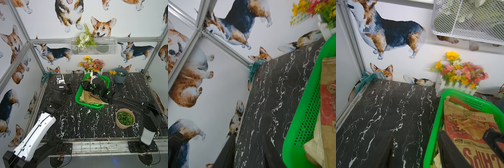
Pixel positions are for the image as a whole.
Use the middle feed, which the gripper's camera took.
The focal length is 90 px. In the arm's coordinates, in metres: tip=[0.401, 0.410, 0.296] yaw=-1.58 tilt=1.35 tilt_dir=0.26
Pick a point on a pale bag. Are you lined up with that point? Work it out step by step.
Pale bag: pixel (313, 146)
Spot straight below the gripper: (325, 161)
Error right in the picture ≈ -0.017 m
Error up in the picture ≈ 0.029 m
Picture right, in the arm's axes = (cos(yaw), sin(yaw)) = (cos(-1.58), sin(-1.58)) = (-0.009, -1.000)
Picture up, in the arm's axes = (-sin(yaw), cos(yaw)) = (1.000, -0.009)
Move = error right · picture right + error up · picture up = -0.017 · (-0.009, -1.000) + 0.029 · (1.000, -0.009) = (0.029, 0.017) m
Goal = tip + move = (0.401, 0.410) + (0.029, 0.017) = (0.430, 0.427) m
Distance to move = √(0.029² + 0.017²) = 0.034 m
Lined up (within 0.02 m)? 0.034 ≥ 0.02, so no
